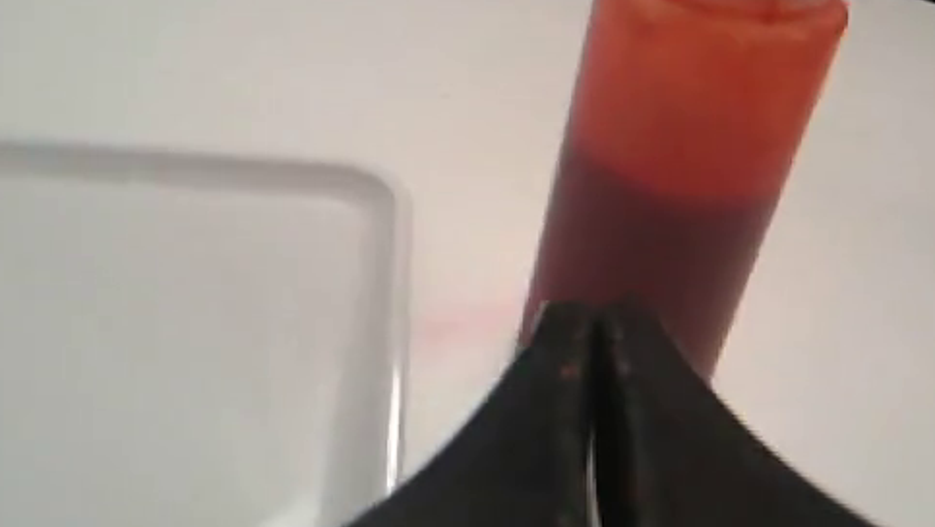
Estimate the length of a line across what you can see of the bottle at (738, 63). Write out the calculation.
Actual size ≈ 6.4 cm
Edges: (589, 30), (824, 83)
Size in the image = √((824 − 589)² + (83 − 30)²) = 241 px
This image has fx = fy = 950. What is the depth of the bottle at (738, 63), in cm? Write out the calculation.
Depth = focal length × actual size / size in the image = 950 × 6.4 / 241 = 25.2 cm
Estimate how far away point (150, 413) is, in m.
0.275
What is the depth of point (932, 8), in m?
0.715
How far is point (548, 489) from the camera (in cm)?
7.5
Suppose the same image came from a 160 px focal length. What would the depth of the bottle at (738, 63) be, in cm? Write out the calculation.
Depth = focal length × actual size / size in the image = 160 × 6.4 / 241 = 4.2 cm
